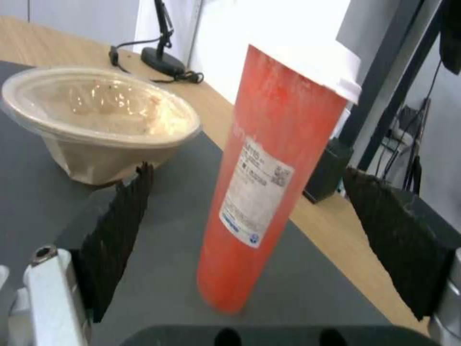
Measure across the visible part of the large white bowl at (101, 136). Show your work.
Actual span ≈ 13.9 cm
Endpoints: (101, 69), (101, 184)
Span in the image = 184 - 69 = 115 px
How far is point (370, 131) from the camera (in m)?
1.094
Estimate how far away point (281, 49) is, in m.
0.140
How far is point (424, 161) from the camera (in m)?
2.093
